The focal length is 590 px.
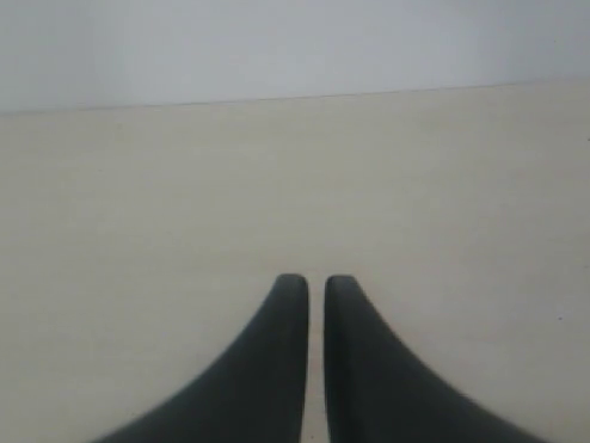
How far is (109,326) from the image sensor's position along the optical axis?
0.385m

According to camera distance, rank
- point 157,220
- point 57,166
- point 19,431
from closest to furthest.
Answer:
point 19,431 < point 157,220 < point 57,166

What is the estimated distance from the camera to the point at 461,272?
1.288 ft

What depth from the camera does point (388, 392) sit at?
0.245ft

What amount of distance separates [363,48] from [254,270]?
11.55 inches

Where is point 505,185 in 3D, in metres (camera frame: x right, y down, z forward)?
(0.172, -0.029, 0.472)

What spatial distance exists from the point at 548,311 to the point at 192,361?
0.709ft

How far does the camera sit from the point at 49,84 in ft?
2.051

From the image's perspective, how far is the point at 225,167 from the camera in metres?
0.534

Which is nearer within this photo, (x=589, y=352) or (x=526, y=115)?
(x=589, y=352)

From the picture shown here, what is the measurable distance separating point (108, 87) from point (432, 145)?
1.133 ft

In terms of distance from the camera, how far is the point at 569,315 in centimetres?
35.4

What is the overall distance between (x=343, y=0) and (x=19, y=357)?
0.412 meters

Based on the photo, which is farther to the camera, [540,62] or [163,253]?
[540,62]

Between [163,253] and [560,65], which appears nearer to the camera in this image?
[163,253]

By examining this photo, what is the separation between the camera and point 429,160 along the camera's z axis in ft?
1.684

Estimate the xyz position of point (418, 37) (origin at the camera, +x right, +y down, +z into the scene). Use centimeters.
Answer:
(12.6, -18.8, 58.5)

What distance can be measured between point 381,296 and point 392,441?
1.065 ft

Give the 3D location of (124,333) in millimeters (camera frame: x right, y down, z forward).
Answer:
(-106, 69, 379)

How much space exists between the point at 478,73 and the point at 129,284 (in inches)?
16.34

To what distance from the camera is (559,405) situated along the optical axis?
12.08 inches

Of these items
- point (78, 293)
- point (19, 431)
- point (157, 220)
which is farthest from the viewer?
point (157, 220)

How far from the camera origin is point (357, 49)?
59.4cm
